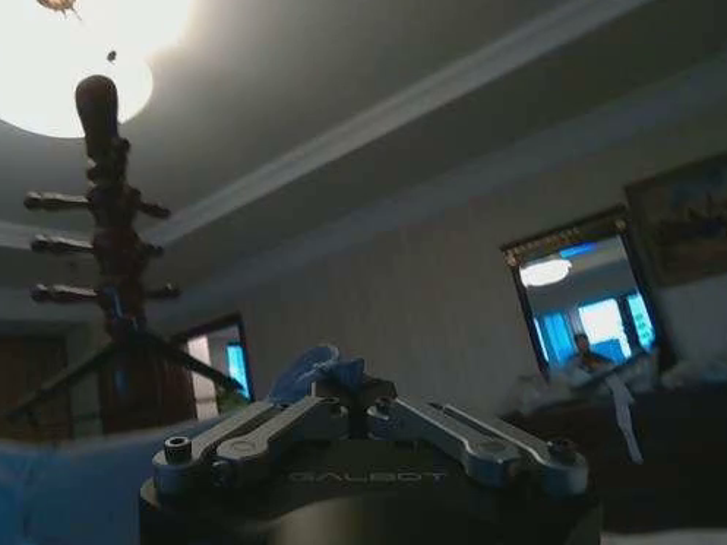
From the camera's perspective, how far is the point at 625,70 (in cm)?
309.6

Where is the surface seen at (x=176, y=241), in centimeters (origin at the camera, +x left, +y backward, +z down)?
(135.5, -404.1, -22.3)

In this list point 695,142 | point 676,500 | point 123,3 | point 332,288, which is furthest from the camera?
point 332,288

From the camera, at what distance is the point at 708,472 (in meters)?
2.688

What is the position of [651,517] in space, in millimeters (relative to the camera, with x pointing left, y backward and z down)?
(-1346, -2794, 1152)

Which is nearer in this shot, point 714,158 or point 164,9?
point 164,9

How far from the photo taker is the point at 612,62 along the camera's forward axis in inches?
117.19

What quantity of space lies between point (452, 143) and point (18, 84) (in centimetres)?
242.1

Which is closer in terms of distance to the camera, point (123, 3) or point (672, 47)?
point (123, 3)

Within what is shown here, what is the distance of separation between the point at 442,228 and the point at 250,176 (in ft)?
4.476

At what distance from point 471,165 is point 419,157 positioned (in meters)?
0.503

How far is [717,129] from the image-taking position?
320.9 centimetres

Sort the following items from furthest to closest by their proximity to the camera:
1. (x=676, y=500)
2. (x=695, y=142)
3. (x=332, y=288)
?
(x=332, y=288)
(x=695, y=142)
(x=676, y=500)

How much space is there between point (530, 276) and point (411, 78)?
57.88 inches

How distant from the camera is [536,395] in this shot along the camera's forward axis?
3.165 metres

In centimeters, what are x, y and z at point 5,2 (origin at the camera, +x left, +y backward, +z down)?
(122.7, -183.3, -92.9)

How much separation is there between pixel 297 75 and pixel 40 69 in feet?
4.065

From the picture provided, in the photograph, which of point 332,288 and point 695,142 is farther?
point 332,288

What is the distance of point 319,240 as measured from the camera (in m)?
4.568

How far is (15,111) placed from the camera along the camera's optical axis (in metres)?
1.815

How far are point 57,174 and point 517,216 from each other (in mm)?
2767

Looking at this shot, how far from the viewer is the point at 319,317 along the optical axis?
4.509 meters

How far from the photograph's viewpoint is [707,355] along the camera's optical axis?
3.083 meters
